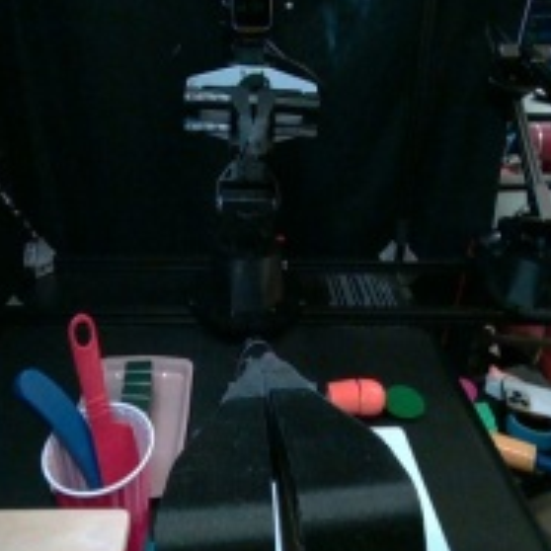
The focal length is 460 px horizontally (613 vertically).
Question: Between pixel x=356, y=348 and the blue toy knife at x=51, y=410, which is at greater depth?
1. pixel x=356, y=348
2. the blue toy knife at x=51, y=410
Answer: 1

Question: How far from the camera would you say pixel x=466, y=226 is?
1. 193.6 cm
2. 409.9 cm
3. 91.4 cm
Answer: 3

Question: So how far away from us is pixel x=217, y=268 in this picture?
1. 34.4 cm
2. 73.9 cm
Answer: 2

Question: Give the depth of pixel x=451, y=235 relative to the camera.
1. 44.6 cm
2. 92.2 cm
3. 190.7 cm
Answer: 2

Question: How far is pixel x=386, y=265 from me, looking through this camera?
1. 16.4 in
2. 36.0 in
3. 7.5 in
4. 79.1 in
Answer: 2

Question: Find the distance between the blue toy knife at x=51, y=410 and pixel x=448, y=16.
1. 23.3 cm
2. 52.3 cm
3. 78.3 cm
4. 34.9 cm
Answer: 3

